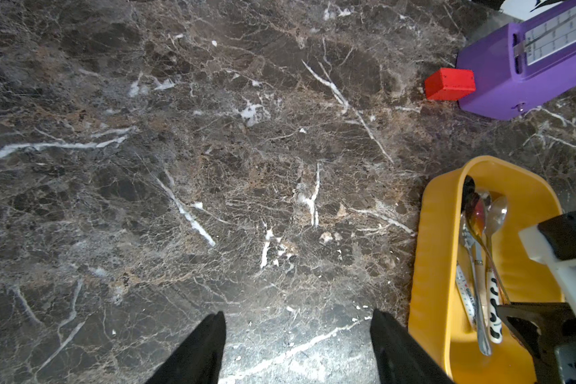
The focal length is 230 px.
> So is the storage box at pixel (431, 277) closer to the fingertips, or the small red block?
The storage box.
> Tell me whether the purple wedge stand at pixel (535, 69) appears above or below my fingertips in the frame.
Above.
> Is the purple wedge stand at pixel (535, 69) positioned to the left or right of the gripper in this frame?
Right.
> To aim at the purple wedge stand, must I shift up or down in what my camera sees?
Up.
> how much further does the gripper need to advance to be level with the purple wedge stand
~247 mm.
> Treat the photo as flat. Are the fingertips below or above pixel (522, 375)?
Above.
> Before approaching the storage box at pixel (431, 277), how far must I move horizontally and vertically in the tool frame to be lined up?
151 mm right / 101 mm down.
